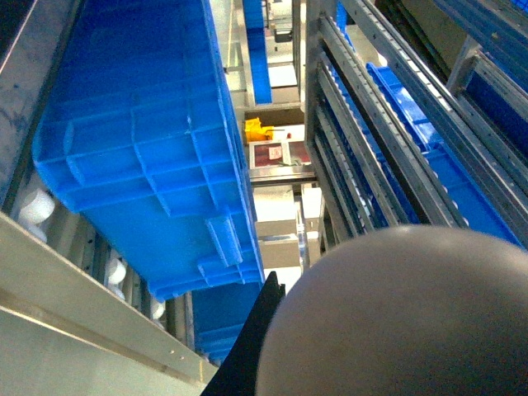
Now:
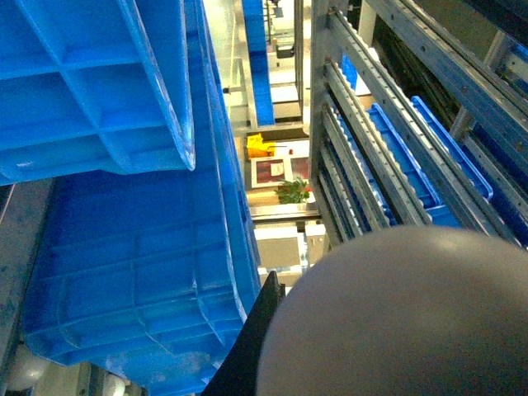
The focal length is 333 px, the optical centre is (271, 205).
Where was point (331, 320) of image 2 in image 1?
on the gripper
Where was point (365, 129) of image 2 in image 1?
[357, 75]
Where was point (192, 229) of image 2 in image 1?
[187, 88]
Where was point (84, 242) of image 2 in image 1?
[88, 99]
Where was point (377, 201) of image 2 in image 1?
[369, 149]
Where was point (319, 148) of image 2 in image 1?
[314, 107]
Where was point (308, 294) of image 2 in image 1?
on the gripper
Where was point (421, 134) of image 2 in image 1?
[408, 59]
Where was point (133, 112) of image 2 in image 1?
out of view
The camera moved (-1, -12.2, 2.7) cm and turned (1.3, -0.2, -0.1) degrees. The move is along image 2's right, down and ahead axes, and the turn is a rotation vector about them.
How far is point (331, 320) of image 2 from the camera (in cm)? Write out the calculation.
In image 1: it moves with the camera, so can't triangulate
Depth ≈ 6.6 cm
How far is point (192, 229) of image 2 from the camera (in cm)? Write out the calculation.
In image 1: (187, 88)
Lens distortion: small
With the camera's turn undone = (187, 88) rotated by (-1.3, 0.2, 0.1) degrees = (189, 96)
Disparity in y = 96 − 229 = -133 px
Pixels from centre = 96 − 205 = -109 px
Depth = (focal length × move down − pixels from centre × move ahead) ÷ disparity = (333 × (-12.2) − (-109) × 2.7) ÷ (-133) = (-4062.6 − (-294.3)) ÷ (-133) = -3768.3 ÷ (-133) = 28.3 cm
